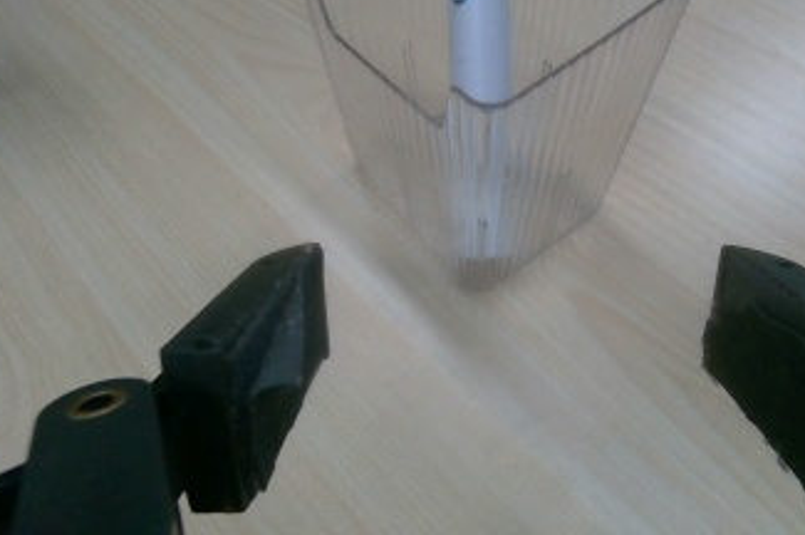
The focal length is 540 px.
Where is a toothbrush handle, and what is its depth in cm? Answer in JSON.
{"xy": [476, 16], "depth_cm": 20.0}
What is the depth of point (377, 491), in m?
0.18
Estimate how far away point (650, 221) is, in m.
0.25
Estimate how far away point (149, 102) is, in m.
0.29
